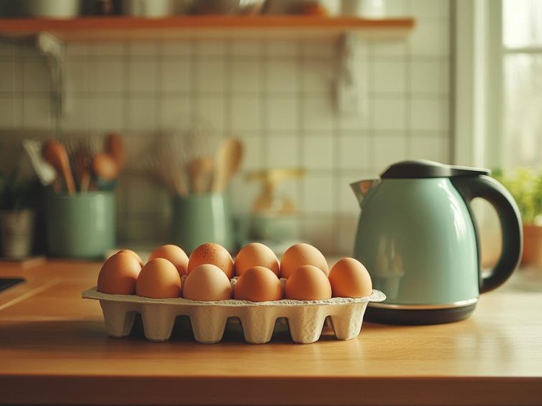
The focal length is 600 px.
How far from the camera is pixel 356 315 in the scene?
72 cm

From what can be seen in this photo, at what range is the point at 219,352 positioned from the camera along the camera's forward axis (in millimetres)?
675

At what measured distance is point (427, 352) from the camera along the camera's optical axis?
0.67 meters

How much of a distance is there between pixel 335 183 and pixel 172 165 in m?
0.49

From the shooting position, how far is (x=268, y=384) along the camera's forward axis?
585 millimetres

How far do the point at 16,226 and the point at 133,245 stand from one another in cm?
32

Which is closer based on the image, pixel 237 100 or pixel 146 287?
pixel 146 287

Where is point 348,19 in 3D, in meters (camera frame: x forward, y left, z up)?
(1.56, -0.20, 0.48)

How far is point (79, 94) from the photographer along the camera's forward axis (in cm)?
184

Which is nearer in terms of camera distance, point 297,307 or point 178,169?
point 297,307

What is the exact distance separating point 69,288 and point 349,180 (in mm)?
939

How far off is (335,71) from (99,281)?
1.22 metres

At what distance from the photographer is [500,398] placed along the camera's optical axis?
1.87 ft

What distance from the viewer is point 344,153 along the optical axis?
180 centimetres

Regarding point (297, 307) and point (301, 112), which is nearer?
point (297, 307)

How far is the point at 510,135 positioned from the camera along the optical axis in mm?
1875

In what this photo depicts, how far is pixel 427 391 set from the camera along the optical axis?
22.7 inches

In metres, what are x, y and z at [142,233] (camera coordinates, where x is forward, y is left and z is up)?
(1.85, 0.39, -0.09)

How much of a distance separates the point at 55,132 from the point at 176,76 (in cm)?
40

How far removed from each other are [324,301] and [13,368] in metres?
0.33

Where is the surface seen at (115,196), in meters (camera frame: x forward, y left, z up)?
(1.85, 0.47, 0.02)
